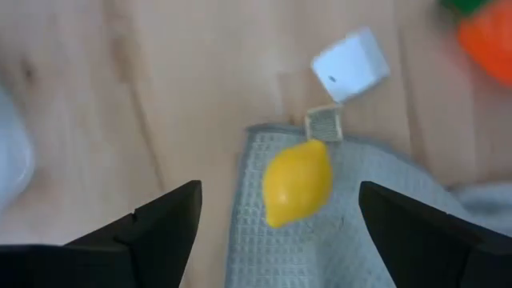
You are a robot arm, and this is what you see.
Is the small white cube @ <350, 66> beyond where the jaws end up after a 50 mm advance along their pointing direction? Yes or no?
yes
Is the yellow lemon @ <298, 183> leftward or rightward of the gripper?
Pretty sure it's right.
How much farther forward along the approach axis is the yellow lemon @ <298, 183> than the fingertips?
Something like 64 mm.
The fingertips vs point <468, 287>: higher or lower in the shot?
The fingertips are higher in the shot.
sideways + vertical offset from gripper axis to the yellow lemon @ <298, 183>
You'd move 17 mm right and 30 mm down.
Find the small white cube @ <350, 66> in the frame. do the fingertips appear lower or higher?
In the frame, the fingertips appear lower than the small white cube @ <350, 66>.
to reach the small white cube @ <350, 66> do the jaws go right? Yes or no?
yes
